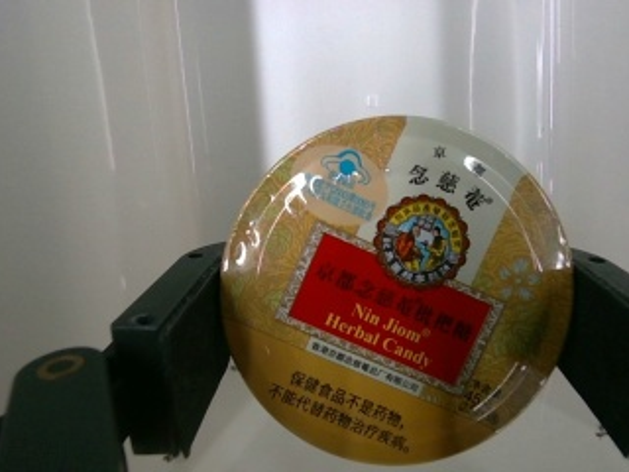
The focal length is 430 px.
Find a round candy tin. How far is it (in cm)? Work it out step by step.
Position in the image: (396, 270)
Edge pixels: (223, 290), (571, 290)
Apparent size = 571 - 223 = 348 px
Real size: about 6.7 cm
Depth = focal length * real size / apparent size = 430 * 6.7 / 348 = 8.3 cm
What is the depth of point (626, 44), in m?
0.179
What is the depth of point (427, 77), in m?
0.178
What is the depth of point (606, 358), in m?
0.077
